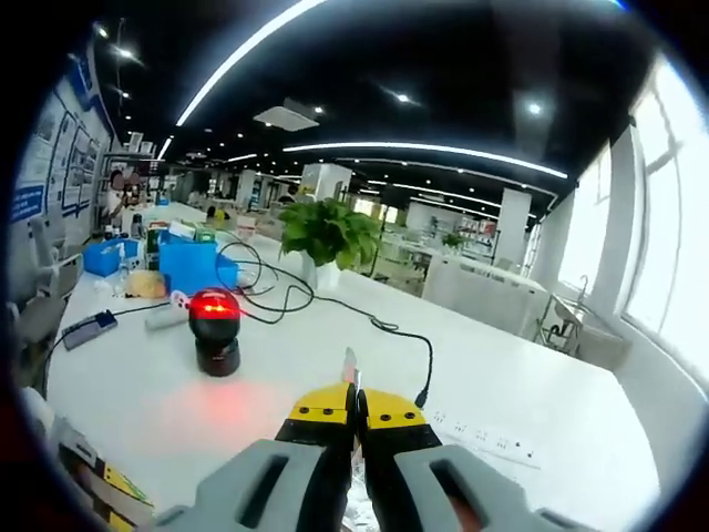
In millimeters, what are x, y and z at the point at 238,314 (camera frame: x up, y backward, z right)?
(-64, -321, -198)

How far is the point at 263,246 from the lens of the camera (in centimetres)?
122.8

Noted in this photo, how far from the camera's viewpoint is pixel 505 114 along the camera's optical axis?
206.6 centimetres

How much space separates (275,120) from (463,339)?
436.0 centimetres

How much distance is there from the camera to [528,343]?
68.1 cm

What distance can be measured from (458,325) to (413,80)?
2.78m

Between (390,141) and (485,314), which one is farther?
(390,141)

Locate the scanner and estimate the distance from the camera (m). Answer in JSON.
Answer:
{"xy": [215, 330], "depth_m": 0.292}

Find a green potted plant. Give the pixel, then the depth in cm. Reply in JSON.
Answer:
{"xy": [328, 235], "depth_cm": 69.3}

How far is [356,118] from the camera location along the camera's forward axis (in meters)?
3.31

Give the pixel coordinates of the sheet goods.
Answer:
(350, 364)

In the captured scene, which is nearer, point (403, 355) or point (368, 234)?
point (403, 355)

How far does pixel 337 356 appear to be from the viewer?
45.5 cm

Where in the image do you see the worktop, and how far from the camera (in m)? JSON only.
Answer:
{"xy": [487, 377], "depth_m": 0.456}

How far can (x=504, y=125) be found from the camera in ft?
7.58

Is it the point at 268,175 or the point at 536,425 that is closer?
the point at 536,425

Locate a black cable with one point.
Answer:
[388,324]

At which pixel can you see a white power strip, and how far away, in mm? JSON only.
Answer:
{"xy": [487, 438], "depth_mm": 276}

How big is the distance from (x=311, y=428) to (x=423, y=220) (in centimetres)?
509.6

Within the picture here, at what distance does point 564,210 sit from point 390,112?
12.245 ft

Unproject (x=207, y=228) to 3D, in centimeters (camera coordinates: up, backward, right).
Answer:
(11.7, -50.8, -41.9)

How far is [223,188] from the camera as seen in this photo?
555.4cm

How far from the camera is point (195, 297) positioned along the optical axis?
0.937 ft
